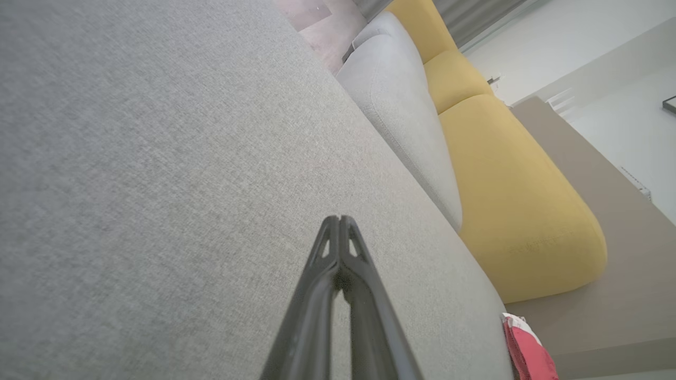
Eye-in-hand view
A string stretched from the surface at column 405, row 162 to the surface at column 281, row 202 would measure 57 cm.
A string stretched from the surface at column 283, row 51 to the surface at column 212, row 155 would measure 19 cm.
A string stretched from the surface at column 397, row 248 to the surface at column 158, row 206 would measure 23 cm.
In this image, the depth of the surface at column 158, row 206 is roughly 13 cm.
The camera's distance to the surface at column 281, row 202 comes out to 19 cm.
